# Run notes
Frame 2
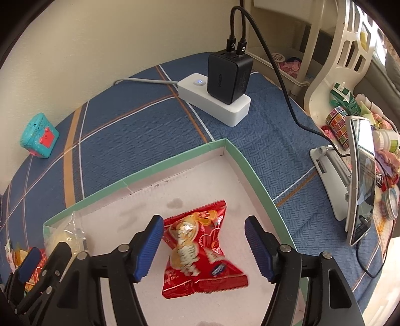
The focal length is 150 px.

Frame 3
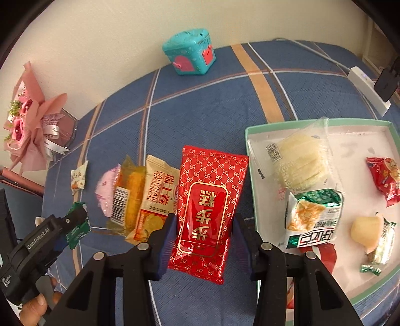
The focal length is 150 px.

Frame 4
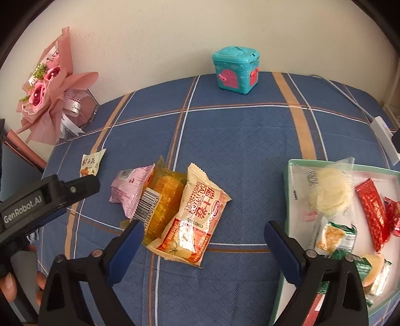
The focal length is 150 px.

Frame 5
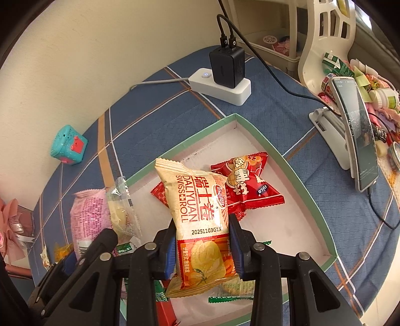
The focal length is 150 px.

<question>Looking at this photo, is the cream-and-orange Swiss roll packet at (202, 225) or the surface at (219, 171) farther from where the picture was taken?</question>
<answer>the surface at (219, 171)</answer>
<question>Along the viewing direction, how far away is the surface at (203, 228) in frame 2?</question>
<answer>123 millimetres</answer>
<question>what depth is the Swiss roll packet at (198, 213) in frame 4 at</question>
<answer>153 millimetres</answer>
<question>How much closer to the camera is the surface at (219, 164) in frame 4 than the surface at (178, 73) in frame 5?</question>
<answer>106 millimetres</answer>
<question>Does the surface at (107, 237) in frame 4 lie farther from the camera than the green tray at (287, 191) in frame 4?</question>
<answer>yes</answer>
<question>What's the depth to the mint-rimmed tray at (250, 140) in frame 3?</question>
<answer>158 millimetres</answer>
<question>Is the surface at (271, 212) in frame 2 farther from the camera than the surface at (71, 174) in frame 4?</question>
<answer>no</answer>
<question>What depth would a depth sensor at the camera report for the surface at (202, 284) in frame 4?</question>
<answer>150 millimetres</answer>
